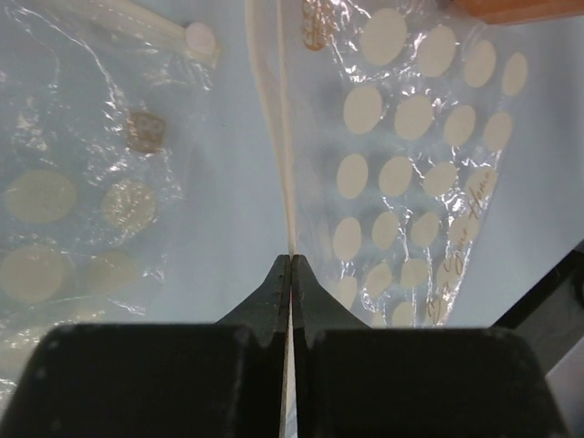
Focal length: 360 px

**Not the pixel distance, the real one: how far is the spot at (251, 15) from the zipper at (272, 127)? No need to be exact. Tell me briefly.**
Straight line: 61 mm.

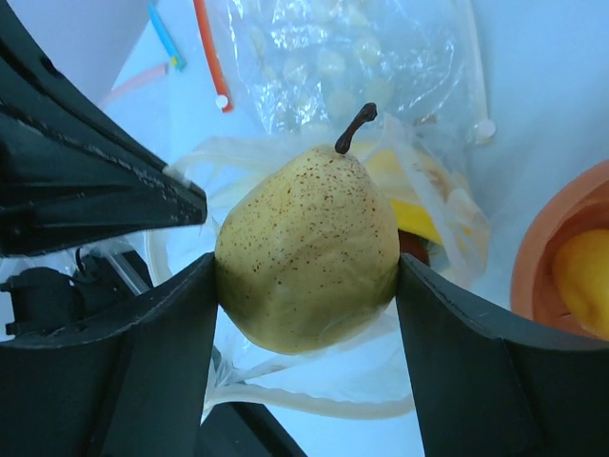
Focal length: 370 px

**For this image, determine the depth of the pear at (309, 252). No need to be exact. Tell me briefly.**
The pear at (309, 252) sits about 133 mm away.

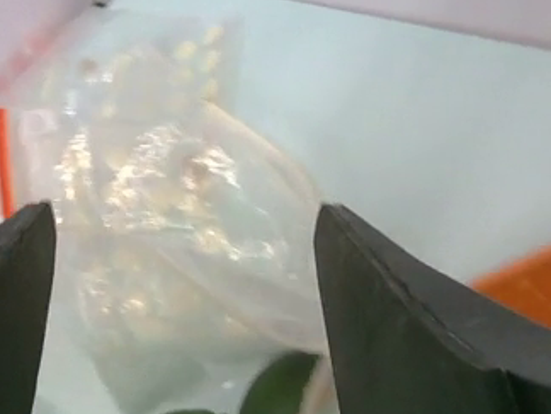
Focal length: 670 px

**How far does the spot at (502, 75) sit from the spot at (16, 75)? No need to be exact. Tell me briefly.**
approx 586 mm

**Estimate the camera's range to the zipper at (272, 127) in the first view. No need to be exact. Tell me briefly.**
219 mm, roughly.

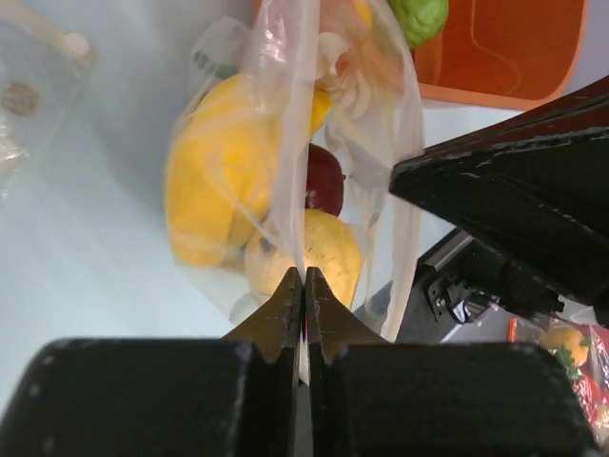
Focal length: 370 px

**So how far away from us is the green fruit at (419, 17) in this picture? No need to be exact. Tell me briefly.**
The green fruit at (419, 17) sits about 335 mm away.

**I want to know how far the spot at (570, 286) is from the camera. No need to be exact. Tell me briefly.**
123 mm from the camera.

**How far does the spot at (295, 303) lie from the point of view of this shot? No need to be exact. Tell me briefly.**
Around 106 mm.

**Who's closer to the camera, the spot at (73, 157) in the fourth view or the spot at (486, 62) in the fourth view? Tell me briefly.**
That's the spot at (73, 157) in the fourth view.

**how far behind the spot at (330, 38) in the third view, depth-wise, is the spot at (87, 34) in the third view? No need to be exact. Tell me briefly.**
Looks like 135 mm.

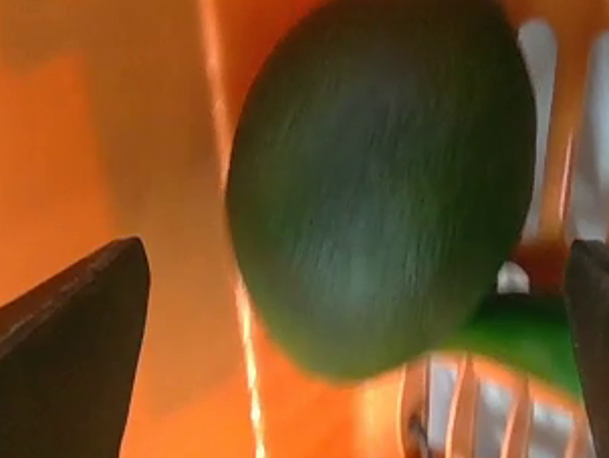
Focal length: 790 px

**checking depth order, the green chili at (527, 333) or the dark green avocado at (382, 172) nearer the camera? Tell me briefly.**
The nearer one is the dark green avocado.

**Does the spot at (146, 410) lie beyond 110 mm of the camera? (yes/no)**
Yes.

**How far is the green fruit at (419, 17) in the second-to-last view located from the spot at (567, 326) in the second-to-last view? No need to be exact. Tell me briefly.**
Somewhere around 642 mm.

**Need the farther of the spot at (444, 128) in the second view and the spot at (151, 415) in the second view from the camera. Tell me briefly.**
The spot at (444, 128) in the second view, I'd say.

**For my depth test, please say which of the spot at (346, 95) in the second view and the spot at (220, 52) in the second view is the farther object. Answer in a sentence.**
The more distant is the spot at (220, 52) in the second view.

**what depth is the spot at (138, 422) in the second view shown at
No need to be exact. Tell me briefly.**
Maybe 85 mm.

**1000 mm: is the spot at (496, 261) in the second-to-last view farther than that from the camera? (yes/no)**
No.

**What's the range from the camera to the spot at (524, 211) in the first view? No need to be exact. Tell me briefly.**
About 345 mm from the camera.

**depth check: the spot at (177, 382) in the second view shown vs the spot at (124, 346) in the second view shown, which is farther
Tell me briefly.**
It's the spot at (177, 382) in the second view shown.

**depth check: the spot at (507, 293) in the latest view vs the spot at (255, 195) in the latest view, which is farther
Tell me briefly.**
The spot at (507, 293) in the latest view is farther.

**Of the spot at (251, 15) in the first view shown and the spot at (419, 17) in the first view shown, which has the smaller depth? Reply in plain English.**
Looks like the spot at (251, 15) in the first view shown.

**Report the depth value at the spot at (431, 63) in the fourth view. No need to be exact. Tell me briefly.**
429 mm from the camera.

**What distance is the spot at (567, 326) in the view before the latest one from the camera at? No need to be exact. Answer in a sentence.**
The camera is 683 mm from the spot at (567, 326) in the view before the latest one.

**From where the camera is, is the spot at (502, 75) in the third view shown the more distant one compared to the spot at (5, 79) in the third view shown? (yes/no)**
No.

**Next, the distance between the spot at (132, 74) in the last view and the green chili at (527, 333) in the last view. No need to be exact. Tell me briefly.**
Around 99 mm.

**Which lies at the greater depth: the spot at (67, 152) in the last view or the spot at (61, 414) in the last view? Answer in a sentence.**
The spot at (67, 152) in the last view lies farther out.

